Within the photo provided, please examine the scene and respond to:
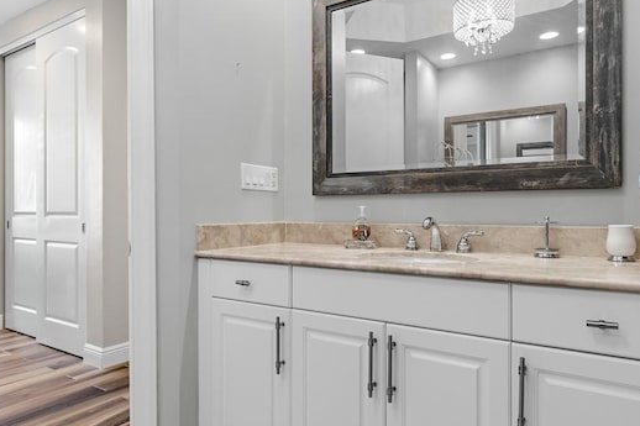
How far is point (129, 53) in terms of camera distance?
5.14 ft

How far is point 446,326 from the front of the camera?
1.16 m

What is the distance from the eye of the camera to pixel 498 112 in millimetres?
1659

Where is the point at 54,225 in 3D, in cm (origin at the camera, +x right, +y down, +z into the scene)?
(-187, 9, 316)

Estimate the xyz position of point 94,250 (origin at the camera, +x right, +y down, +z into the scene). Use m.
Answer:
(-1.44, 0.24, 2.86)

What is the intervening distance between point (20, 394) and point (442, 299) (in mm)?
2422

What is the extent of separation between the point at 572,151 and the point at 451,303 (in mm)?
775

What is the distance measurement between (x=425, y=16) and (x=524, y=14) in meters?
0.38

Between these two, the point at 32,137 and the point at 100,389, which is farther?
the point at 32,137

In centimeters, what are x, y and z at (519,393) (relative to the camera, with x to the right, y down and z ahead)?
(47, 43, 105)

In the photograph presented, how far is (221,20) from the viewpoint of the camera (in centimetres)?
181

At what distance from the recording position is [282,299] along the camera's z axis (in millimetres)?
1454

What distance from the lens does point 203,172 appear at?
1708 mm

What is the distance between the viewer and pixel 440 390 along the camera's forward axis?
3.81 feet

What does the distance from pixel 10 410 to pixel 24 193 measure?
1.84m

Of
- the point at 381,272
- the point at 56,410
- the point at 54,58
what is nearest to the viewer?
the point at 381,272

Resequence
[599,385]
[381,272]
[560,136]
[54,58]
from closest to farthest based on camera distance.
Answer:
1. [599,385]
2. [381,272]
3. [560,136]
4. [54,58]

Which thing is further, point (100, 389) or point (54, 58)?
point (54, 58)

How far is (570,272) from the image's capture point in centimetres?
109

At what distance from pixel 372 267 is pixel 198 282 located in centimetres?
72

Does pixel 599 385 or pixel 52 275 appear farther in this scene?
pixel 52 275

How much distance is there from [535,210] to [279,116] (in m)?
1.19

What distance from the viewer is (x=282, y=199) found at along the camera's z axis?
7.02 ft
